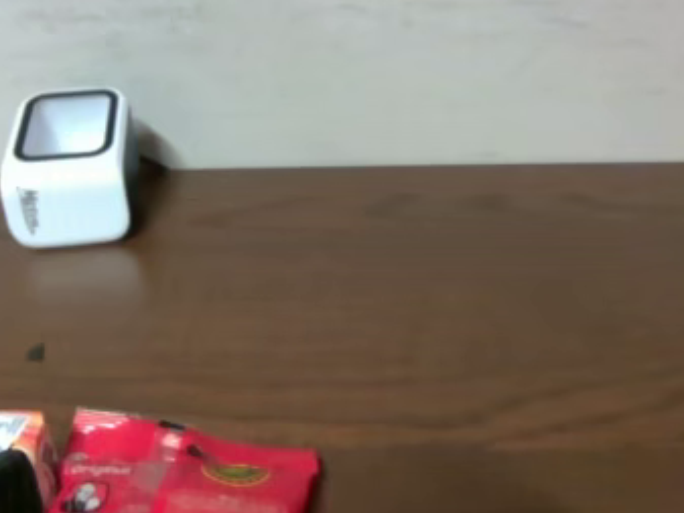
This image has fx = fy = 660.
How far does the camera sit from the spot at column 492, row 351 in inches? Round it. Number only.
15
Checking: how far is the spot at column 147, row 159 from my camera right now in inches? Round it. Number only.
25
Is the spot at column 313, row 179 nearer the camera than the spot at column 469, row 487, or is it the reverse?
spot at column 469, row 487
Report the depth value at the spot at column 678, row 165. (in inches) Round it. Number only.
23
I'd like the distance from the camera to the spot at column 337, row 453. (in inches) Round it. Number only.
12
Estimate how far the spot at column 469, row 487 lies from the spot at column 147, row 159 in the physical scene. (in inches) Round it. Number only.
18
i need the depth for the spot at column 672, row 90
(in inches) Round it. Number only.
22
